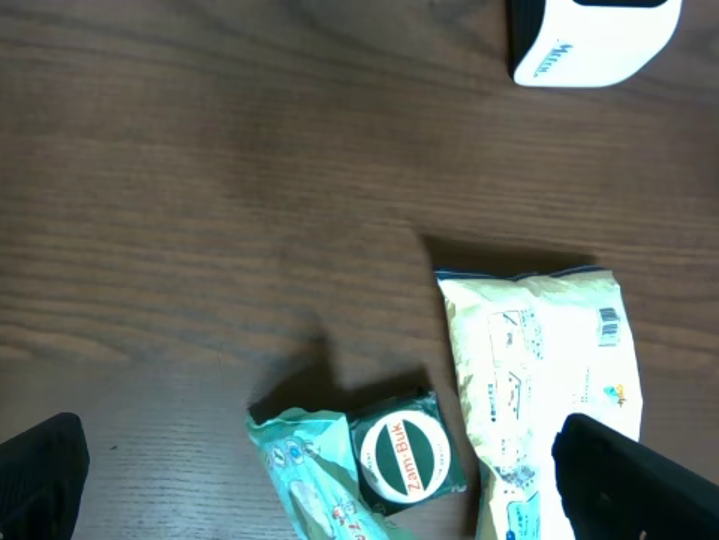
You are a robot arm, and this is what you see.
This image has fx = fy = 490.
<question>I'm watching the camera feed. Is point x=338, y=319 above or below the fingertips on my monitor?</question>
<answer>above</answer>
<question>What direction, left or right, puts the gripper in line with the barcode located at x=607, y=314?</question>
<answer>right</answer>
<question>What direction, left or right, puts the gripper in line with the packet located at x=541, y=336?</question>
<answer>right</answer>
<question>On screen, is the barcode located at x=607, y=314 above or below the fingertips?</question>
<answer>above</answer>
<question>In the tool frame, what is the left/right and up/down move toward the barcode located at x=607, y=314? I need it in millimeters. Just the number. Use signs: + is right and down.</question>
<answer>(177, 81)</answer>
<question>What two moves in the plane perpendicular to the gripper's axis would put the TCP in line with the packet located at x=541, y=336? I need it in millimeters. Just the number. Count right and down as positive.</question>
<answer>(128, 83)</answer>
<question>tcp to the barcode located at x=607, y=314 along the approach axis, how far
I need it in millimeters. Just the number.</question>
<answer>182</answer>
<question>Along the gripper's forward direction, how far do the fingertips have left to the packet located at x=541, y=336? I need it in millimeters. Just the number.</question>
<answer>161</answer>
